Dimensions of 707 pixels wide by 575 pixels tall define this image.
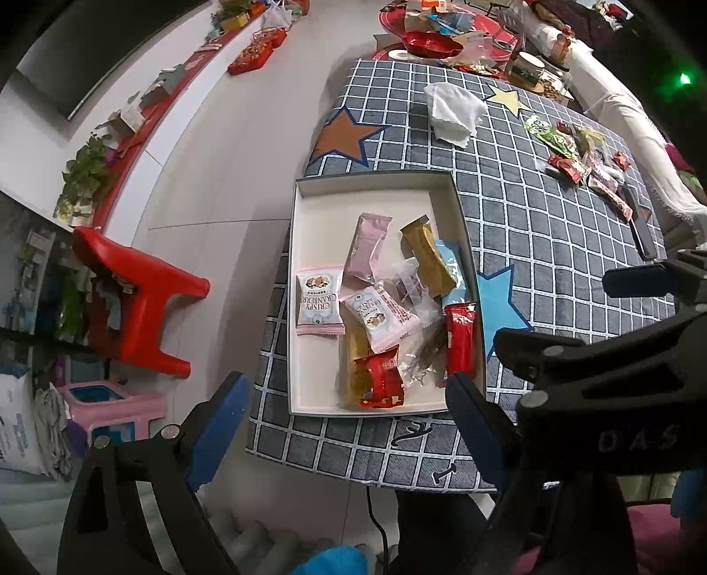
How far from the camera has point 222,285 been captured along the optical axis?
0.95 m

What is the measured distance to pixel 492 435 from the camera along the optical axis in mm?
69

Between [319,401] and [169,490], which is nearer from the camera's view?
[169,490]

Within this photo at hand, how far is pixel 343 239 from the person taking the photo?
1.094 ft

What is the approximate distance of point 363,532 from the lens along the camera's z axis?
707 millimetres

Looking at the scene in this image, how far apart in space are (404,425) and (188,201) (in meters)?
1.27

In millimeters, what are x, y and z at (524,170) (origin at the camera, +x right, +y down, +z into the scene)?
(286, -212, 335)

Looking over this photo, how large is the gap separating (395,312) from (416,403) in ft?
0.34

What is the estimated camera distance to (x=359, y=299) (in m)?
0.29

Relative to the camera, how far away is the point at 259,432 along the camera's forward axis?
28.9 cm

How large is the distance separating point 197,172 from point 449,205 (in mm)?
1263

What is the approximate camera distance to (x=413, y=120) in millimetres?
378

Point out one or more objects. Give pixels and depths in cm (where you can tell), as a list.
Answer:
- gold bar (427, 256): 29.5 cm
- red bowl (431, 44)
- crumpled white tissue (454, 111): 32.8 cm
- red stool (132, 300): 64.4 cm
- pink stool (110, 410)
- shallow white box (318, 208): 34.8 cm

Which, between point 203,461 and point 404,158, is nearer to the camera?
point 203,461

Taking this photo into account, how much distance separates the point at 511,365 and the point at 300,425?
257 mm

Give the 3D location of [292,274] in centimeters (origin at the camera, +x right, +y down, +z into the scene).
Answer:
(-6.3, -3.1, 30.6)

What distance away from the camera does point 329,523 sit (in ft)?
2.37

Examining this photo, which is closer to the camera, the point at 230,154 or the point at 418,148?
the point at 418,148
